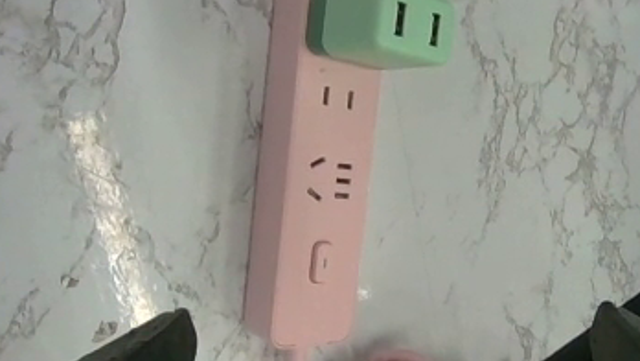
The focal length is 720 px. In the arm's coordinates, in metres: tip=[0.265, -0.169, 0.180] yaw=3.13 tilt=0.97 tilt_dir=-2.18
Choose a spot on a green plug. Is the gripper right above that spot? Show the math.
Green plug: at (381, 24)
Where the gripper would land: (115, 242)
Gap right in the image ≈ 0.075 m
Gap up in the image ≈ 0.080 m
Image right, in the arm's axes = (cos(yaw), sin(yaw)) = (cos(3.13), sin(3.13)) = (-1.000, 0.012)
Image up, in the arm's axes = (-sin(yaw), cos(yaw)) = (-0.012, -1.000)
Move = gap right × image right + gap up × image up = 0.075 × (-1.000, 0.012) + 0.080 × (-0.012, -1.000) = (-0.076, -0.079) m
Goal = tip + move = (0.265, -0.169) + (-0.076, -0.079) = (0.189, -0.248) m
Length of the move = √((-0.076)² + (-0.079)²) = 0.110 m
Lined up (within 0.02 m)? 0.110 ≥ 0.02, so no
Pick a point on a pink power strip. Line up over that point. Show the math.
Pink power strip: at (320, 98)
Where the gripper would land: (115, 242)
Gap right in the image ≈ 0.078 m
Gap up in the image ≈ 0.056 m
Image right, in the arm's axes = (cos(yaw), sin(yaw)) = (cos(3.13), sin(3.13)) = (-1.000, 0.012)
Image up, in the arm's axes = (-sin(yaw), cos(yaw)) = (-0.012, -1.000)
Move = gap right × image right + gap up × image up = 0.078 × (-1.000, 0.012) + 0.056 × (-0.012, -1.000) = (-0.079, -0.055) m
Goal = tip + move = (0.265, -0.169) + (-0.079, -0.055) = (0.186, -0.224) m
Length of the move = √((-0.079)² + (-0.055)²) = 0.096 m
Lined up to begin with (within 0.02 m)? 0.096 ≥ 0.02, so no
